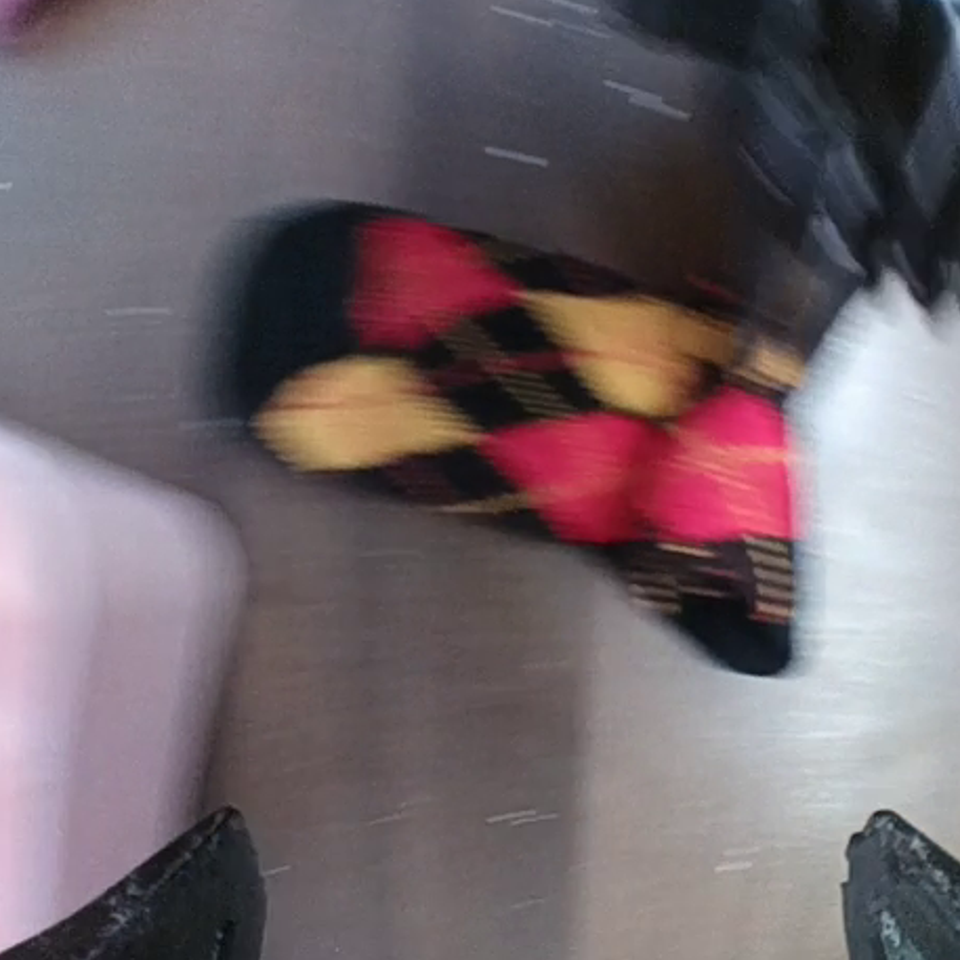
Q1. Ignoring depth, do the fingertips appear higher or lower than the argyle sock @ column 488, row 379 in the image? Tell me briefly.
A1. In the image, the fingertips appear lower than the argyle sock @ column 488, row 379.

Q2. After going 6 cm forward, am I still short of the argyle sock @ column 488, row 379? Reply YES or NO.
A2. YES

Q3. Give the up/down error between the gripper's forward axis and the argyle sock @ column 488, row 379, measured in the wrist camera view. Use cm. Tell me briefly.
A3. Offset is 4.1 cm up.

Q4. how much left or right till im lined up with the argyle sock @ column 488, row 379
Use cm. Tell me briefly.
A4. Roughly 1.7 cm left.

